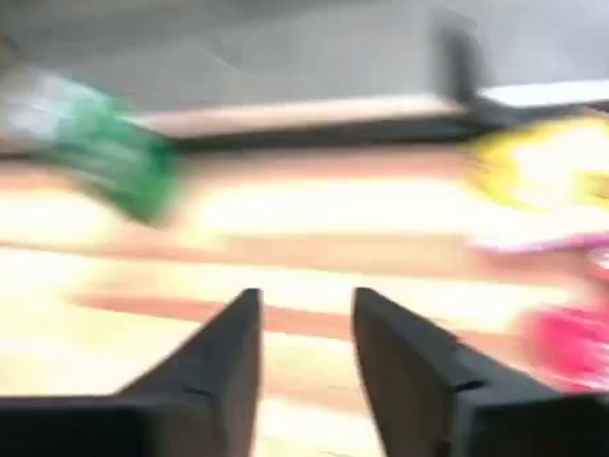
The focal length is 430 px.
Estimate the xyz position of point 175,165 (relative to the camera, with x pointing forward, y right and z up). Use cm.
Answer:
(35.4, -10.8, 5.2)

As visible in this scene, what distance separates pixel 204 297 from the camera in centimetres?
30.2

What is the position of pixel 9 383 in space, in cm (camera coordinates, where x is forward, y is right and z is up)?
(31.4, -22.8, -12.0)

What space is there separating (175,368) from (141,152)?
0.968 feet

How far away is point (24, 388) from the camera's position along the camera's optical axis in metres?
0.31

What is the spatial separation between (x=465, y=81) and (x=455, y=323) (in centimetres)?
14.9

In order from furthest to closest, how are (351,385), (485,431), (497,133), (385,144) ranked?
1. (385,144)
2. (497,133)
3. (351,385)
4. (485,431)

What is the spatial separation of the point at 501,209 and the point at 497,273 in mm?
41

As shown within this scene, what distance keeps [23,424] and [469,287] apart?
0.26 meters

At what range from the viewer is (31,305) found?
337 mm

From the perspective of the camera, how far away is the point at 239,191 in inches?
12.95

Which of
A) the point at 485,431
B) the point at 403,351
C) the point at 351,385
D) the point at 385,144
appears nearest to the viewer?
the point at 485,431

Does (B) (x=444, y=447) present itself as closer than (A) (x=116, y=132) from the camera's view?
Yes

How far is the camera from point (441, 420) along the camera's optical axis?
0.06 m

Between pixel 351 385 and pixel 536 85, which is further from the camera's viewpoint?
pixel 536 85

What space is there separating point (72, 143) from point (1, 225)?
19.2 cm

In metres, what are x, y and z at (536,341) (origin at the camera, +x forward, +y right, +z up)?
(0.236, 0.122, -0.060)

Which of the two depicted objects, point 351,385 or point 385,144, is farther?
point 385,144

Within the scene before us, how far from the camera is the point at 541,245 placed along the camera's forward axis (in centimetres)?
26.1

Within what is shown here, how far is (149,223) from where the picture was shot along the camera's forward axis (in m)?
0.34

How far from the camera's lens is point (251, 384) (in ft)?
0.27

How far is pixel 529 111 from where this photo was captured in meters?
0.28

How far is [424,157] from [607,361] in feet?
0.51
